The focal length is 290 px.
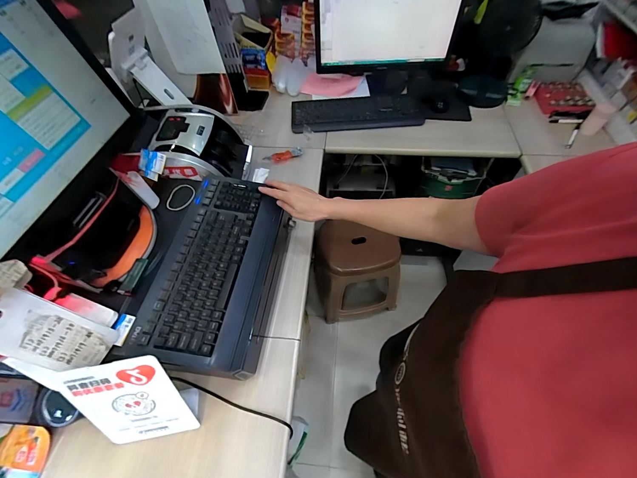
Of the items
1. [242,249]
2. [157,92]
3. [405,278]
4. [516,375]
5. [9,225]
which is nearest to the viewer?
[516,375]

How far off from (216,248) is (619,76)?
1.256 metres

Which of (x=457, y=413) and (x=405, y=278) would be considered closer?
(x=457, y=413)

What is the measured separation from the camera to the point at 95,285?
53.7cm

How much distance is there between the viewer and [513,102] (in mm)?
1007

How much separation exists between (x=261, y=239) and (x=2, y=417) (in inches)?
21.48

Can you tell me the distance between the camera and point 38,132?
1.312 ft

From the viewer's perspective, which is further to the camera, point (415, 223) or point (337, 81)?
point (337, 81)

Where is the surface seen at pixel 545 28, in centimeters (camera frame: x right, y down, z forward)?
(69.8, -64.7, 90.1)

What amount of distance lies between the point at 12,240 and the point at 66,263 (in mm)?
112

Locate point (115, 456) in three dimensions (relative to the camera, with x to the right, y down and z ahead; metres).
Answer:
(-0.354, 0.379, 0.510)

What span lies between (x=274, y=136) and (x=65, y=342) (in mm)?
762

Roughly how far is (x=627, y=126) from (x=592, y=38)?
33.7cm

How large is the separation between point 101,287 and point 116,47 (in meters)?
0.635

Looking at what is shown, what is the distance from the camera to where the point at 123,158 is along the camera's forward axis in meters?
0.683

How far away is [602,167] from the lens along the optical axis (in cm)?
22.5

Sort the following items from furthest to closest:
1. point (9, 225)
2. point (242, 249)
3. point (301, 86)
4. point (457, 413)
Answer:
point (301, 86) > point (242, 249) > point (9, 225) > point (457, 413)

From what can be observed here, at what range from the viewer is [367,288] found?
4.879 feet

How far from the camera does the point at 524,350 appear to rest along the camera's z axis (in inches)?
8.08

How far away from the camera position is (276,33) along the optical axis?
3.891 ft

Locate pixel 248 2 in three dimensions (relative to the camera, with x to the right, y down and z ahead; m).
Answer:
(-0.290, -0.982, 1.215)

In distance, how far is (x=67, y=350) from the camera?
44.5 cm

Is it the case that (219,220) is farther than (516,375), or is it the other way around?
(219,220)
